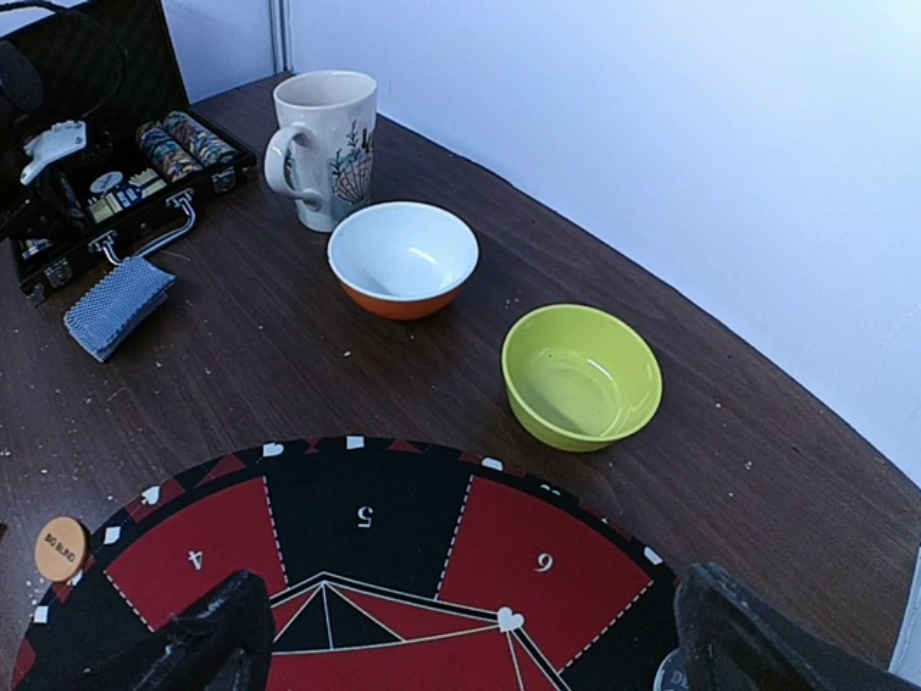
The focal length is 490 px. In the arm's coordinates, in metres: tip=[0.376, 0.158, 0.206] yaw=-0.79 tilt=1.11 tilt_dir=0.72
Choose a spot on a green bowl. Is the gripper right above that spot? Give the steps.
Green bowl: at (583, 377)
Where the gripper would land: (434, 657)
Gap right in the picture ≈ 0.109 m
Gap up in the picture ≈ 0.196 m
Picture right, in the arm's axes = (cos(yaw), sin(yaw)) = (cos(-0.79), sin(-0.79)) = (0.704, -0.710)
Picture up, in the arm's axes = (-sin(yaw), cos(yaw)) = (0.710, 0.704)
Move = gap right × picture right + gap up × picture up = 0.109 × (0.704, -0.710) + 0.196 × (0.710, 0.704) = (0.216, 0.061) m
New position = tip + move = (0.376, 0.158) + (0.216, 0.061) = (0.592, 0.219) m
Distance to move = √(0.216² + 0.061²) = 0.224 m
Lined up (within 0.02 m)? 0.224 ≥ 0.02, so no
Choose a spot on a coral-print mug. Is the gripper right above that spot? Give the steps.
Coral-print mug: at (321, 151)
Where the gripper would land: (434, 657)
Gap right in the picture ≈ -0.111 m
Gap up in the picture ≈ 0.354 m
Picture right, in the arm's axes = (cos(yaw), sin(yaw)) = (cos(-0.79), sin(-0.79)) = (0.704, -0.710)
Picture up, in the arm's axes = (-sin(yaw), cos(yaw)) = (0.710, 0.704)
Move = gap right × picture right + gap up × picture up = -0.111 × (0.704, -0.710) + 0.354 × (0.710, 0.704) = (0.173, 0.328) m
New position = tip + move = (0.376, 0.158) + (0.173, 0.328) = (0.549, 0.486) m
Distance to move = √(0.173² + 0.328²) = 0.371 m
Lined up (within 0.02 m)? 0.371 ≥ 0.02, so no
